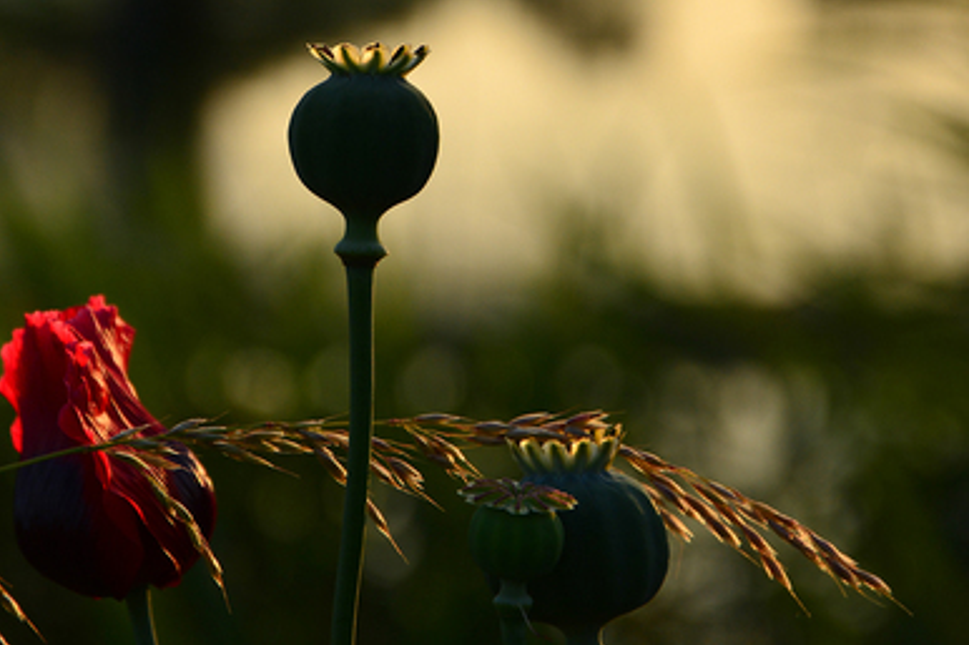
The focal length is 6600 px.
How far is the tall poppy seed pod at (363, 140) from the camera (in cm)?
154.7
